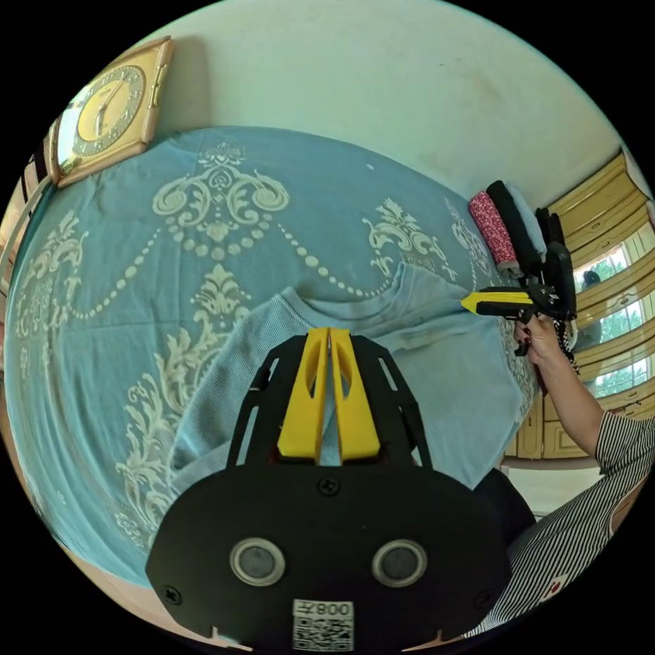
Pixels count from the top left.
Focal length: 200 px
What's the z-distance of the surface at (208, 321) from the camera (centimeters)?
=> 24.6 centimeters
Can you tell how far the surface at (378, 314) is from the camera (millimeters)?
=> 342 millimeters
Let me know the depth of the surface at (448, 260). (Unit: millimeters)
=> 514 millimeters
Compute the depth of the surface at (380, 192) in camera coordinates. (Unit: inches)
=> 19.1 inches
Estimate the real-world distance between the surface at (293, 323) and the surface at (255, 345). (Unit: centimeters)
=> 6.2 centimeters
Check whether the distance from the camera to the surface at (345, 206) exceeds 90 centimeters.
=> no
